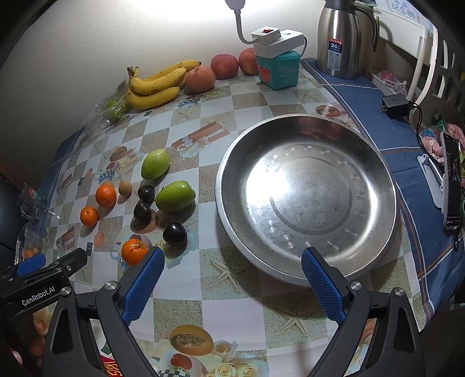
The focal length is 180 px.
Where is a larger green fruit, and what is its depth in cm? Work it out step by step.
Pixel: (175, 197)
Edge pixels: (168, 184), (181, 210)
Size in the image = sqrt((181 - 168)**2 + (210 - 184)**2) = 29 px
Real size ~ 3.6 cm
Depth = focal length * real size / size in the image = 180 * 3.6 / 29 = 22.3 cm
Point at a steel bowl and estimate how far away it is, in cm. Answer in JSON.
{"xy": [299, 181], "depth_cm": 22.4}
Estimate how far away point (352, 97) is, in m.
0.292
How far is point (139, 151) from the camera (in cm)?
31.7
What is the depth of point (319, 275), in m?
0.082
